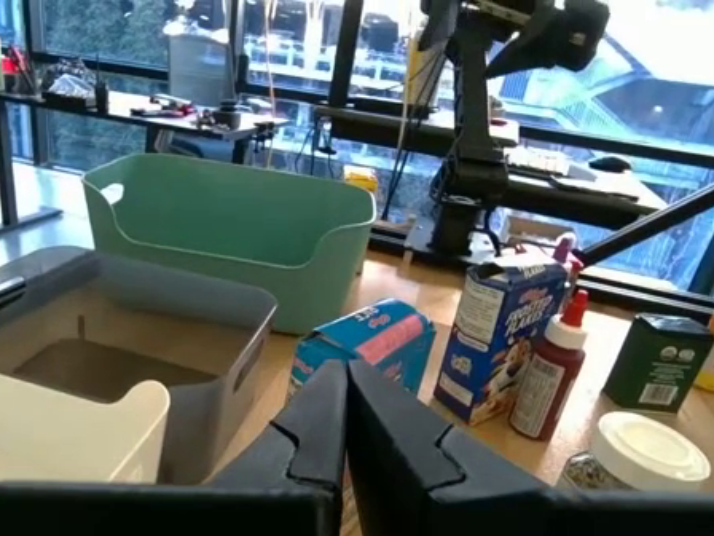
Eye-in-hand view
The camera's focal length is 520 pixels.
Is the white-lidded jar inside a full-height crop that spans from the image's right edge to the gripper? -> yes
A hand reaching in from which edge of the photo is more likely to knock the blue cereal box located at (513, 294), left or right? -> right
If the camera had to face away from the white-lidded jar, which way would it rotate, left or right? -> left
To move the grey bin located at (88, 321) toward the middle of the image, do I slide it right or left? -> right
